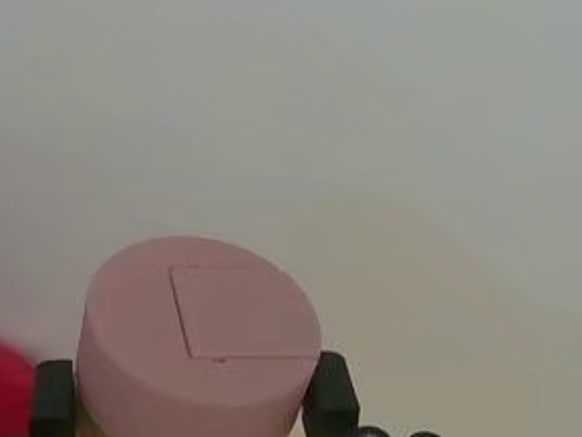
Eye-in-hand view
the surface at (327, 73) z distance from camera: 26.6 cm
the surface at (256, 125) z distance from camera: 28.0 cm
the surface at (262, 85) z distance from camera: 27.2 cm
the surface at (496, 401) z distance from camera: 31.5 cm
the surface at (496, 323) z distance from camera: 29.9 cm
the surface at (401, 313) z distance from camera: 30.5 cm
